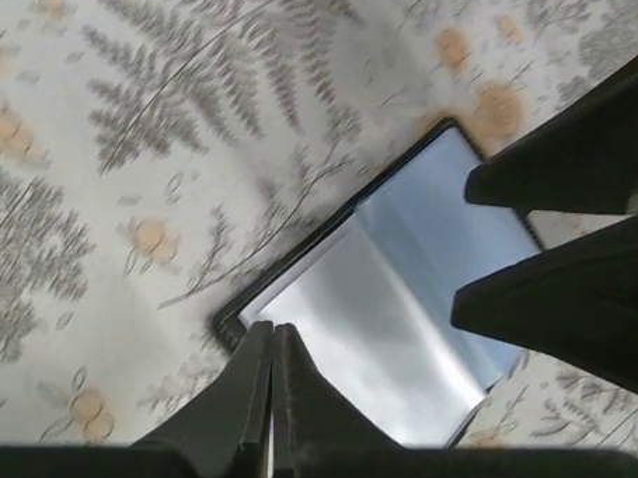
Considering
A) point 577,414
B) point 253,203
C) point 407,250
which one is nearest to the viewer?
point 253,203

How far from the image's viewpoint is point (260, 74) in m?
0.247

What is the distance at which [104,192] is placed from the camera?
0.205 m

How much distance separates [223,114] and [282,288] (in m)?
0.071

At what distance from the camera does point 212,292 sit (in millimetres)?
217

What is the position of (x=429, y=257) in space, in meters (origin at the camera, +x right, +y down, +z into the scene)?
(0.048, 0.008, 0.265)

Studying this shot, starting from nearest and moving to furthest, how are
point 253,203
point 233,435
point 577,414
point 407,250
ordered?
point 233,435
point 253,203
point 407,250
point 577,414

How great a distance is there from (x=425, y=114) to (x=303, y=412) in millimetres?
220

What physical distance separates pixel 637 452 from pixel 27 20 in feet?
1.093

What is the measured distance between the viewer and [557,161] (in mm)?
210

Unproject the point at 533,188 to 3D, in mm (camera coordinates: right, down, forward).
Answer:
(75, -18, 218)

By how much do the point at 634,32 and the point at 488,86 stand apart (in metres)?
0.142

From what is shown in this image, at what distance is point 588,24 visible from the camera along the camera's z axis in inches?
14.33

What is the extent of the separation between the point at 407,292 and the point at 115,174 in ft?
0.413

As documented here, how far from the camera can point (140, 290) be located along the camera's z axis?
204 millimetres

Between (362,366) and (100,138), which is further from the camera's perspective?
(362,366)

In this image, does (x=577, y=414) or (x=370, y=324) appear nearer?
(x=370, y=324)

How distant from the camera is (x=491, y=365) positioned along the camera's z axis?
10.54 inches

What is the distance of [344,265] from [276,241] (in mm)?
30

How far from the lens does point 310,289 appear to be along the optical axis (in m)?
0.233

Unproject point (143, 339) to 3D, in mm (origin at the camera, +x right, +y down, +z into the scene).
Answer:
(-60, 34, 201)

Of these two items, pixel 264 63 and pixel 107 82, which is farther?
pixel 264 63

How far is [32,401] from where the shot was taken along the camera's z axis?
180mm
